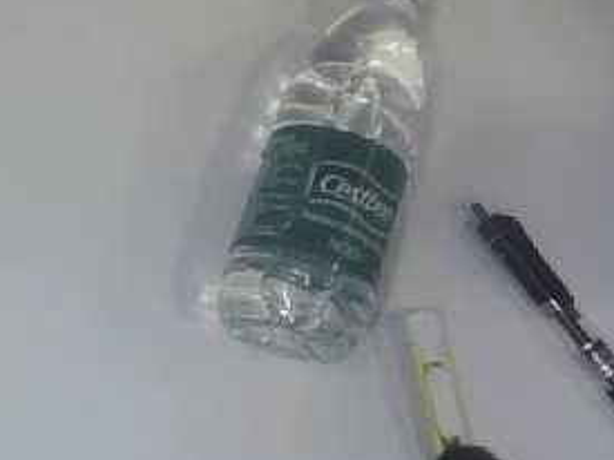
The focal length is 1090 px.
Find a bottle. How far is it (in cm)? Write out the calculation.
Position in the image: (311, 246)
Edge pixels: (271, 133), (412, 173)
Span in pixels = sqrt((412 - 271)**2 + (173 - 133)**2) = 147 px
Actual span ~ 6.0 cm
Depth = focal length * actual span / span in pixels = 1090 * 6.0 / 147 = 44.5 cm
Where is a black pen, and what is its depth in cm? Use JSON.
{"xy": [499, 231], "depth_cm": 47.0}
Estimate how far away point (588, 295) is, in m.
0.468
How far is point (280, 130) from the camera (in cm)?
45.2
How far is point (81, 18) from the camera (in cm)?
51.9
